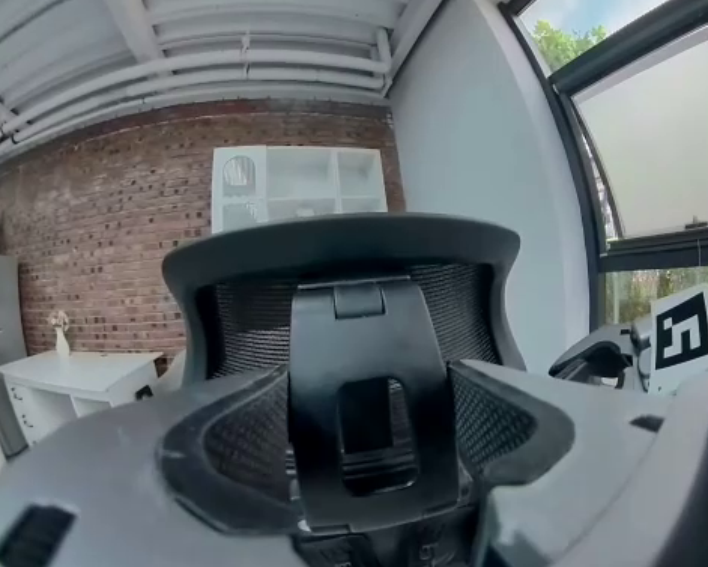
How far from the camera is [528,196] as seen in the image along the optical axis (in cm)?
70.0

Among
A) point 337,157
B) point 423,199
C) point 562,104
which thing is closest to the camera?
point 562,104

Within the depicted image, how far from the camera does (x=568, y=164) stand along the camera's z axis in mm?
644

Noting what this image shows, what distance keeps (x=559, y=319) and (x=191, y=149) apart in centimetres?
228.0

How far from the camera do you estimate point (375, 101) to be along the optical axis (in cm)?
155.6

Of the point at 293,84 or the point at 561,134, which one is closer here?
the point at 561,134

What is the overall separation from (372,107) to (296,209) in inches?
47.27

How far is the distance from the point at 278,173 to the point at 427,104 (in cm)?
106.5

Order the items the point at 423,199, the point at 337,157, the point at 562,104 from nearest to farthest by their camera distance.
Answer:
the point at 562,104 < the point at 337,157 < the point at 423,199

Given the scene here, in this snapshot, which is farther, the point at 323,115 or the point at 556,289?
the point at 323,115

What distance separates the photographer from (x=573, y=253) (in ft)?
2.09

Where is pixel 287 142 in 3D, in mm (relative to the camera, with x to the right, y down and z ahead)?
(-497, -1009, 1431)

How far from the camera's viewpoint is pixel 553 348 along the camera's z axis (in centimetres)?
68.7

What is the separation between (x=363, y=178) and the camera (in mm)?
1466

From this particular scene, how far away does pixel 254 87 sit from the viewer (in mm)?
1193

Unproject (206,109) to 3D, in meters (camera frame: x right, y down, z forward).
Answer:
(-1.144, -1.265, 1.258)

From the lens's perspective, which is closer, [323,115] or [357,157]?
[357,157]

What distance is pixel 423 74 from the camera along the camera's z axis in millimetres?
1104

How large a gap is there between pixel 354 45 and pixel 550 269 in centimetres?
205.3

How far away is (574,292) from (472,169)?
0.73 m

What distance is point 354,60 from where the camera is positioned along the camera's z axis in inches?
42.10

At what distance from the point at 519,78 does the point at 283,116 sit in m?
1.54

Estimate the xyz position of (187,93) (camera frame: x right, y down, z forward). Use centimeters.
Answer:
(-122.2, -128.4, 108.5)
